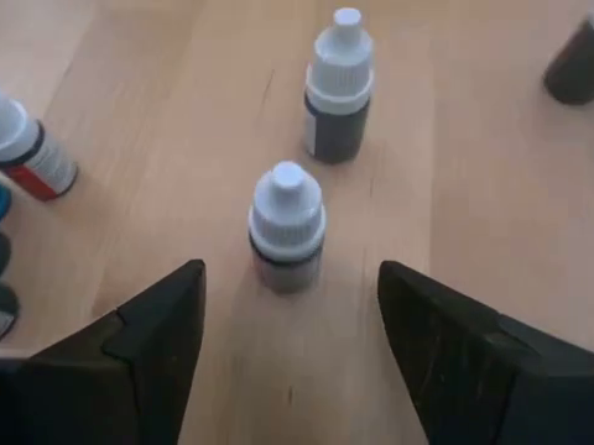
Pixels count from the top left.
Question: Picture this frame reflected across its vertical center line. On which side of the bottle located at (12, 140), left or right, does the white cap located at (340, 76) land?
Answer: left

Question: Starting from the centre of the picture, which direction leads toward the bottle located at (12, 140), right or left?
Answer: left

